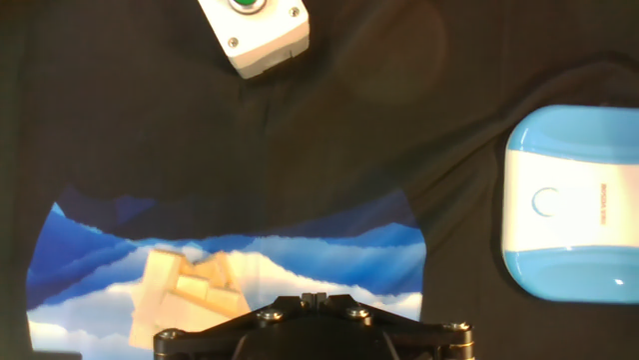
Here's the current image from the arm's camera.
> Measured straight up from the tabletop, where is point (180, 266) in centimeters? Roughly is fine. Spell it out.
five centimetres
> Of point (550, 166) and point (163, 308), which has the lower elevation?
point (550, 166)
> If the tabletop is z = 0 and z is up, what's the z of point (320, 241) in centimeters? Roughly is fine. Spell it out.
zero centimetres
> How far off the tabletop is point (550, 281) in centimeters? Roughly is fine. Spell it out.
two centimetres
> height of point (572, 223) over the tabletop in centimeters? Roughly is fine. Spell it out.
three centimetres
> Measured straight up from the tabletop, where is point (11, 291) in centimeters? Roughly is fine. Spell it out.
zero centimetres
